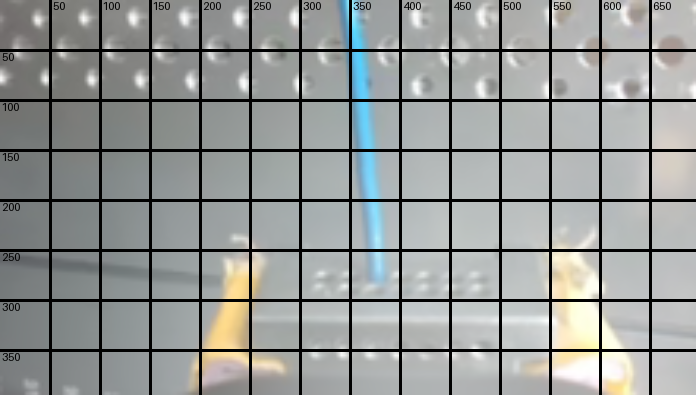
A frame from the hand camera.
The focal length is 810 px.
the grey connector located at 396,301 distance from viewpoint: 11.2 cm.
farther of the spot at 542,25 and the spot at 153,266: The spot at 153,266.
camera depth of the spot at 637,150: 22.8 cm.
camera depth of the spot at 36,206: 32.2 cm.
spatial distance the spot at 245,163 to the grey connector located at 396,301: 17.5 cm.
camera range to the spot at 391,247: 26.5 cm.
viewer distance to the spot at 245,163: 28.1 cm.
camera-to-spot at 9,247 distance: 33.2 cm.
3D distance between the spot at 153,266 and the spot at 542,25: 16.4 cm.
